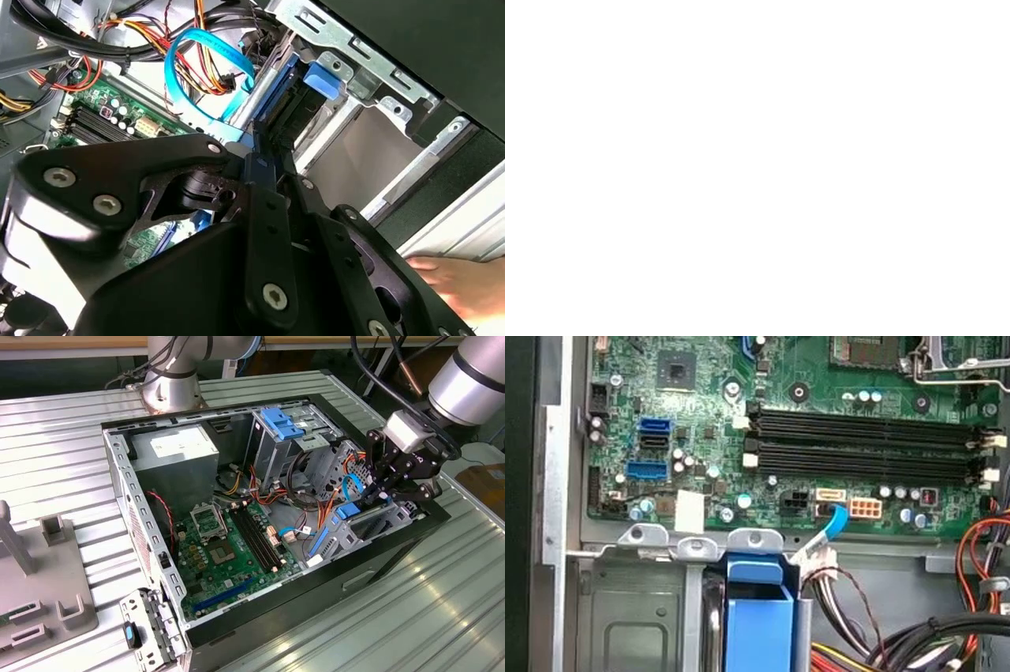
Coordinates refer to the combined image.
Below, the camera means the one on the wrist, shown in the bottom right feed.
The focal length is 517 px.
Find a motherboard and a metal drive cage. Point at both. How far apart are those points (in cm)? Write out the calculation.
Motherboard: at (832, 378), depth ≈ 30.7 cm
Metal drive cage: at (624, 650), depth ≈ 31.5 cm
Offset in the image plane ≈ 20.6 cm
Depth offset = 31.5 − 30.7 = 0.8 cm
Straight-line distance = √(offset in the image plane² + depth offset²) = √(20.6² + 0.8²) = 20.6 cm
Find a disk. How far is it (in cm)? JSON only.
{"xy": [760, 625], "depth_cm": 16.3}
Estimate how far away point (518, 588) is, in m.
0.140
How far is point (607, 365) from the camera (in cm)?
29.3
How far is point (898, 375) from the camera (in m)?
0.310
